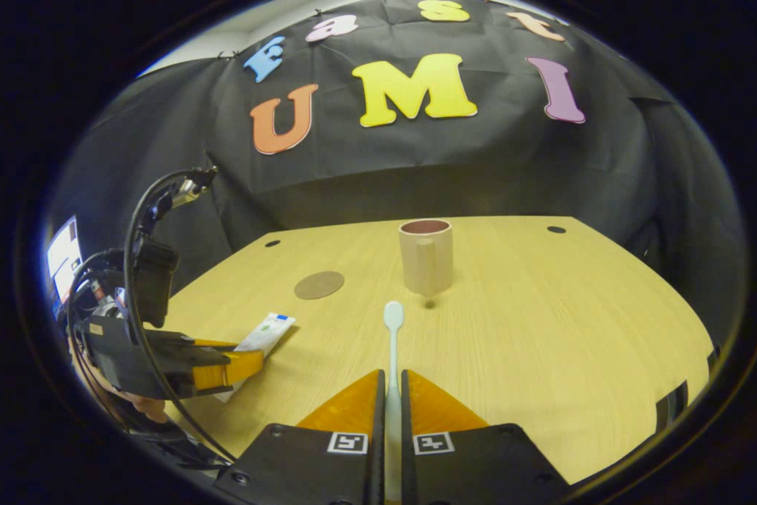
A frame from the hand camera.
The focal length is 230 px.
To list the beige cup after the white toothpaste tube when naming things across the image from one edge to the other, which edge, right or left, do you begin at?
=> left
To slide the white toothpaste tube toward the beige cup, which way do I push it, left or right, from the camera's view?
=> right
